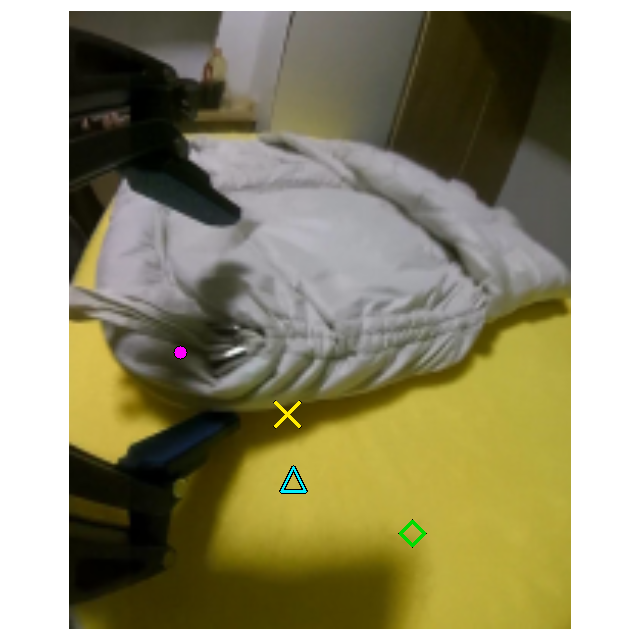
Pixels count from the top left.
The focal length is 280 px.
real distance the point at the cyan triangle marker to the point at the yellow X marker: 3.5cm.
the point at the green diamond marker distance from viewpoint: 9.5cm.
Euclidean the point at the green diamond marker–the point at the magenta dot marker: 13.2cm.
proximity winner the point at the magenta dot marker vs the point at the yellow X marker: The point at the magenta dot marker.
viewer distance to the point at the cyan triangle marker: 11.0cm.
